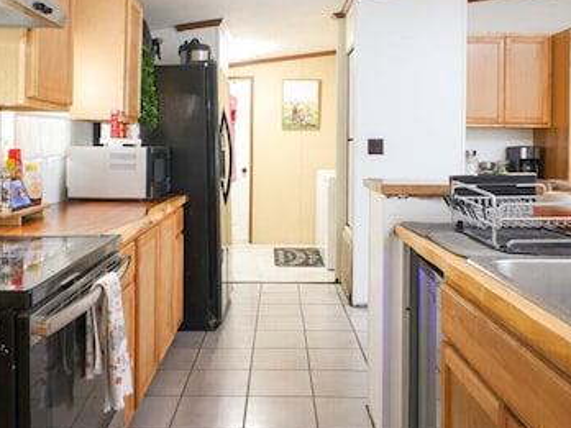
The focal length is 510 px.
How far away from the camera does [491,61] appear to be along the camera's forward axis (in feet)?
13.7

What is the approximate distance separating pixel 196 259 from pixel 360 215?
130cm

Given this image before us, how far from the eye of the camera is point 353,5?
3.89m

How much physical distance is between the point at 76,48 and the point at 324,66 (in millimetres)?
3952

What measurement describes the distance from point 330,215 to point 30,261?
3807mm

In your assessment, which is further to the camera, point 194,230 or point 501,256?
point 194,230

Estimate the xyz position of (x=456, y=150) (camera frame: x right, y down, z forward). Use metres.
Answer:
(1.27, -0.49, 3.89)

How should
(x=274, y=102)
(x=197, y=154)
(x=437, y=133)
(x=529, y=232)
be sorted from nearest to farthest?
1. (x=529, y=232)
2. (x=197, y=154)
3. (x=437, y=133)
4. (x=274, y=102)

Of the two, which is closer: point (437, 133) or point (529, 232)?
point (529, 232)

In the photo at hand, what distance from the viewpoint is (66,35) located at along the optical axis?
6.62 feet

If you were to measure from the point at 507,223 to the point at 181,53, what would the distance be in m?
2.85

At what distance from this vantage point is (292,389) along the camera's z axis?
2609mm

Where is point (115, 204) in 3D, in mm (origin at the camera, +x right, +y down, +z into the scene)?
(-887, -58, 2641)

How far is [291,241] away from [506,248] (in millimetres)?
4988

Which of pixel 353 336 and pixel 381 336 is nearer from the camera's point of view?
pixel 381 336

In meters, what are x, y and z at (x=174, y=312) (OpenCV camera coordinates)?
(-0.63, 0.54, 2.97)

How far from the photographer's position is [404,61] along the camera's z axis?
12.4 ft

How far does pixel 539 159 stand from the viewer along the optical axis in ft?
14.7

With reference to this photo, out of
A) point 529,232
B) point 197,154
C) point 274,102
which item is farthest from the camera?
point 274,102

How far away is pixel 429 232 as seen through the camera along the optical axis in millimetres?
1648

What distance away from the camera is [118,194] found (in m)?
2.70

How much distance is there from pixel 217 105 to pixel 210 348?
1.47 m

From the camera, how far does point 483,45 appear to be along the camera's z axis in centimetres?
415
